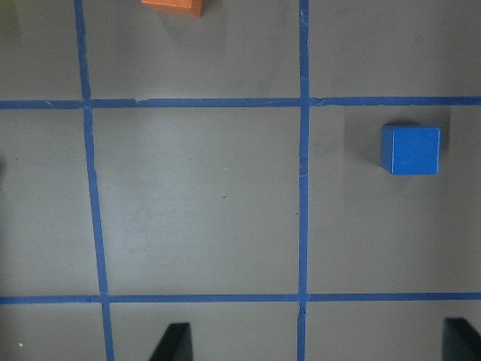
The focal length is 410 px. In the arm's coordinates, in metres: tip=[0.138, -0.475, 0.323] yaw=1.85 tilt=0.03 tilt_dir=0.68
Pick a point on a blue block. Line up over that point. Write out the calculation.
Blue block: pixel (409, 145)
Going straight down, the gripper lands at: (293, 194)
Gap right in the picture ≈ 0.119 m
Gap up in the picture ≈ 0.056 m
Picture right, in the arm's axes = (cos(yaw), sin(yaw)) = (cos(1.85), sin(1.85)) = (-0.276, 0.961)
Picture up, in the arm's axes = (-sin(yaw), cos(yaw)) = (-0.961, -0.276)
Move = gap right × picture right + gap up × picture up = 0.119 × (-0.276, 0.961) + 0.056 × (-0.961, -0.276) = (-0.087, 0.099) m
Goal = tip + move = (0.138, -0.475) + (-0.087, 0.099) = (0.051, -0.376) m
Length of the move = √((-0.087)² + 0.099²) = 0.132 m
Lined up to begin with (within 0.02 m)? 0.132 ≥ 0.02, so no
